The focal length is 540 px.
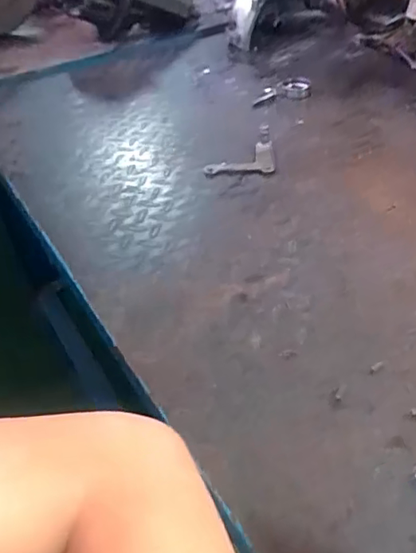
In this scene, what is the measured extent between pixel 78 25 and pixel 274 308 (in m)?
1.143

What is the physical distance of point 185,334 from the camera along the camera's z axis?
1.721 feet

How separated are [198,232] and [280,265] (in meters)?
0.122

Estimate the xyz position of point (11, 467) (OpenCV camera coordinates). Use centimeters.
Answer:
(-8.8, 8.6, 24.3)

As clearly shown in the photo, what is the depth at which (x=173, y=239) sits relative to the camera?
2.164ft

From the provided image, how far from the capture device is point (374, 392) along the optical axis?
44.8cm

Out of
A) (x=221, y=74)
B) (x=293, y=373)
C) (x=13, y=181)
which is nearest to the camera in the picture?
(x=293, y=373)

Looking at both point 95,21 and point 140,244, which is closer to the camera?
point 140,244

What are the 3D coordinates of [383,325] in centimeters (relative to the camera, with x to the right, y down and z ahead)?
(17.1, 4.7, 50.7)

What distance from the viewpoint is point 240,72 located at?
1.143m

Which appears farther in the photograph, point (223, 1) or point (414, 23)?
point (223, 1)

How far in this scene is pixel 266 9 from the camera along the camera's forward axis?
121.1cm

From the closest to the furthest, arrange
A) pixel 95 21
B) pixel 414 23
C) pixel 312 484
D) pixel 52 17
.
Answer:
pixel 312 484 → pixel 414 23 → pixel 95 21 → pixel 52 17

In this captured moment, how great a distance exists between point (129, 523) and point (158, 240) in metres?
0.452

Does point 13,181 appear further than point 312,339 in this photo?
Yes

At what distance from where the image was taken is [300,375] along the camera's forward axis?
0.467m

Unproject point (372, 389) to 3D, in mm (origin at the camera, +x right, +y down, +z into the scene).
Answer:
(143, 98, 451)

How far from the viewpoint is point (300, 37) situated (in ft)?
3.950

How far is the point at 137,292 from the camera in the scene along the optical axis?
1.884 feet

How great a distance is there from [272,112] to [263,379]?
0.599m

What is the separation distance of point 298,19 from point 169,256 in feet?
2.963

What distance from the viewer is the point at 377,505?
0.372 metres

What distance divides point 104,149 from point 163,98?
0.247 m
